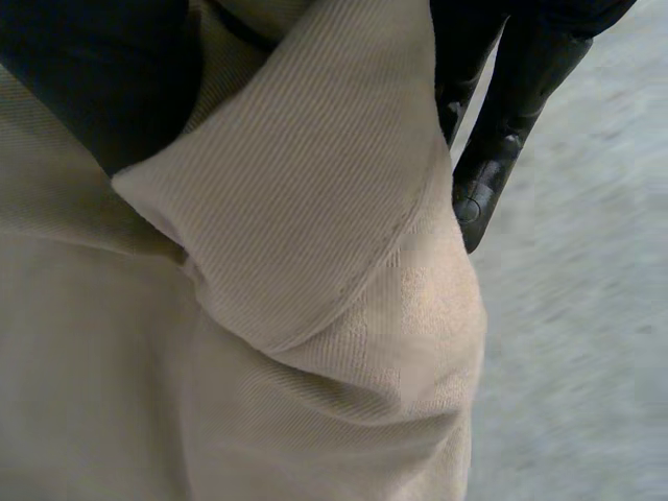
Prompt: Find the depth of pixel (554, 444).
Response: 44.7cm

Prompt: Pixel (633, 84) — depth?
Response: 54.4cm

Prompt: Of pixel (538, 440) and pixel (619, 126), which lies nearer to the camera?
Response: pixel (538, 440)

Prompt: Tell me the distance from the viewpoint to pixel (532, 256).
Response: 51.0cm

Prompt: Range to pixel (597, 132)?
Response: 53.7cm

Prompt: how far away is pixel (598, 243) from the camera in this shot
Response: 49.7cm

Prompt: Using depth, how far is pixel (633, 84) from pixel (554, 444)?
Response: 47.2cm

